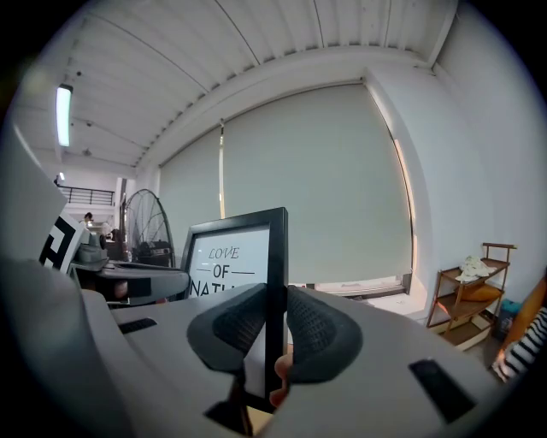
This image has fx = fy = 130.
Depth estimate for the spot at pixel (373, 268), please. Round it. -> Its depth is about 1.0 m.
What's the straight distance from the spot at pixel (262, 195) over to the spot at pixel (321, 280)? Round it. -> Somewhere around 1.1 m.
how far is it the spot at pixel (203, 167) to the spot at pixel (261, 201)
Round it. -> 1.2 m
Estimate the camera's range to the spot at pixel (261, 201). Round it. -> The spot at pixel (261, 201) sits about 1.4 m away.
